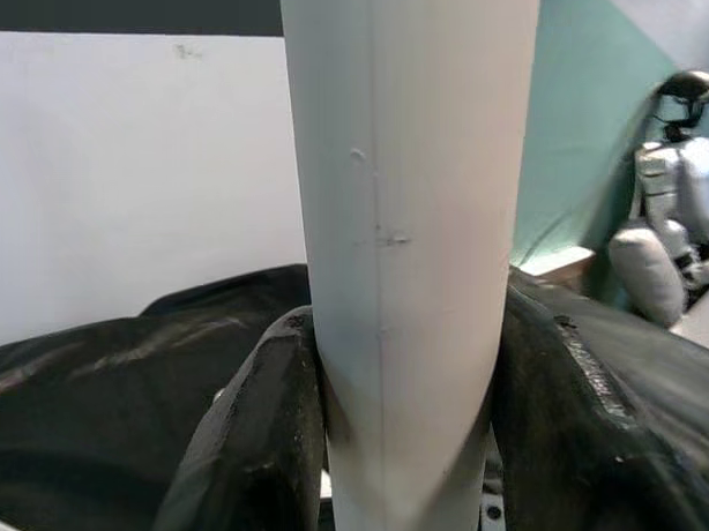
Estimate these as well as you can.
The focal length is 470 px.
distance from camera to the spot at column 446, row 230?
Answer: Approximately 0.064m
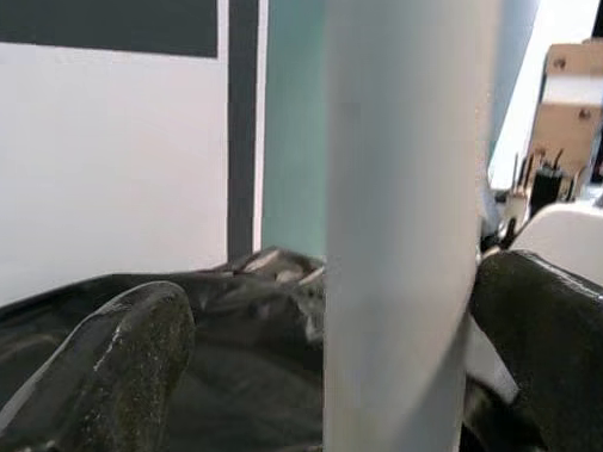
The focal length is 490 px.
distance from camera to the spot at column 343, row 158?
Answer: Approximately 0.087m
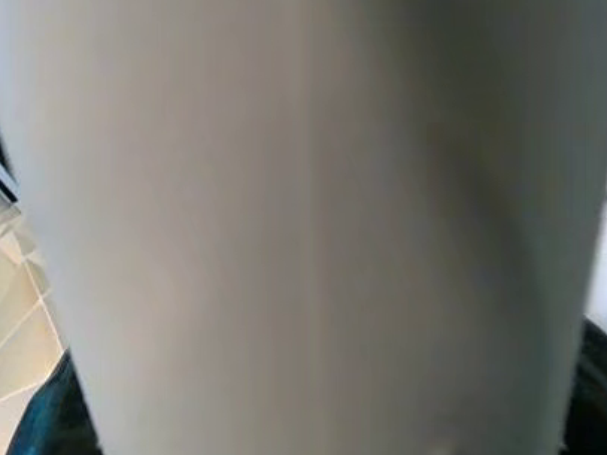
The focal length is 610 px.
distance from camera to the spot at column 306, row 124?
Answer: Approximately 0.044m
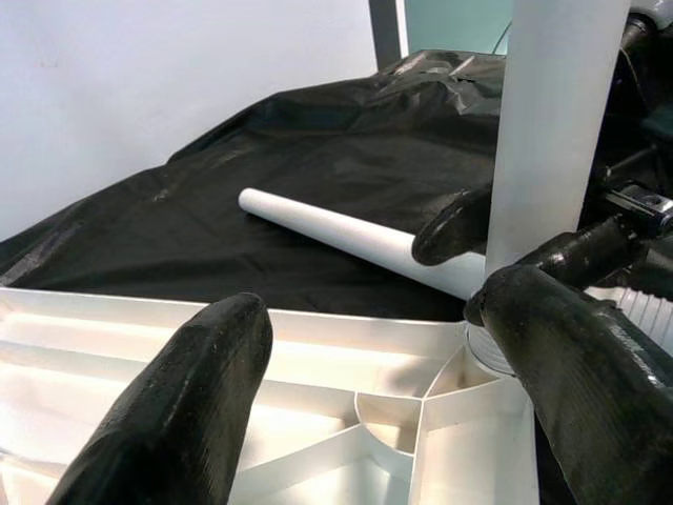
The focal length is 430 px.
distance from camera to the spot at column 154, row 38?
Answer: Approximately 0.534m
